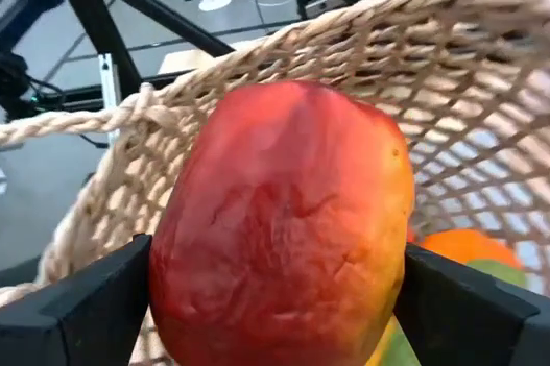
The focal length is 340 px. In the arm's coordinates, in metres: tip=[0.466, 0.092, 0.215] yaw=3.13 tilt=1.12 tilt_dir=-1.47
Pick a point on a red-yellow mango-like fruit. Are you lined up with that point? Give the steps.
Red-yellow mango-like fruit: at (288, 223)
Where the gripper would land, going straight down: (271, 247)
Offset right in the picture ≈ 0.008 m
Offset up in the picture ≈ -0.013 m (measured in the arm's xy plane; from this camera angle, the point appears above the landing spot)
Picture right, in the arm's axes = (cos(yaw), sin(yaw)) = (cos(3.13), sin(3.13)) = (-1.000, 0.012)
Picture up, in the arm's axes = (-sin(yaw), cos(yaw)) = (-0.012, -1.000)
Move = offset right × picture right + offset up × picture up = 0.008 × (-1.000, 0.012) + (-0.013) × (-0.012, -1.000) = (-0.008, 0.013) m
Target = tip + move = (0.466, 0.092) + (-0.008, 0.013) = (0.458, 0.105) m
Distance to move = √((-0.008)² + 0.013²) = 0.015 m
Lined up (within 0.02 m)? 0.015 < 0.02, so yes
